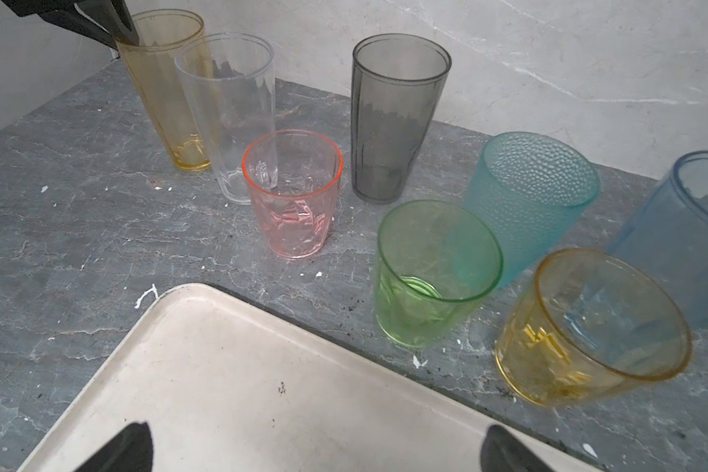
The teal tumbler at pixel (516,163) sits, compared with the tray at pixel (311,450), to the right in the photo.
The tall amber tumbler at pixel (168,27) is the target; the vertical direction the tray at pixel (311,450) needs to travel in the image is up.
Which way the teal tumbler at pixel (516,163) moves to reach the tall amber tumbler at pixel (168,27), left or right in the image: left.
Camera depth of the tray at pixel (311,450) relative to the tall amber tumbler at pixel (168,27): closer.
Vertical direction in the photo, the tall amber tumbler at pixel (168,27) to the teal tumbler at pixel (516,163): down.
